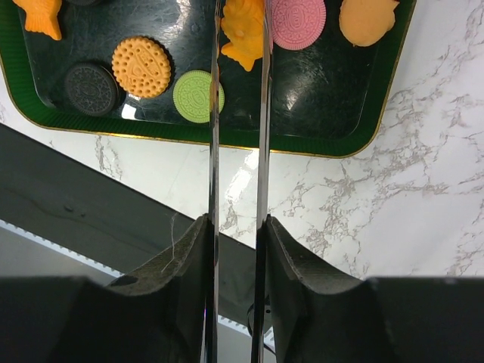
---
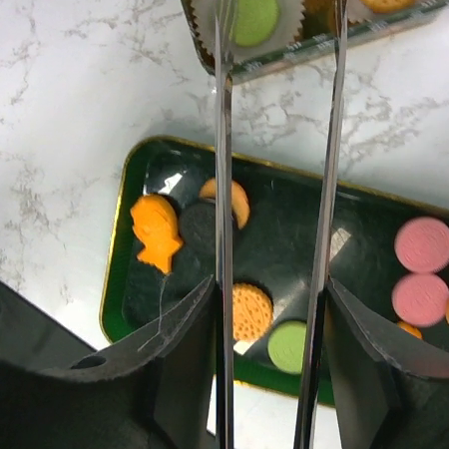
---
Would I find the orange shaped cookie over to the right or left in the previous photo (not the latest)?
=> Left
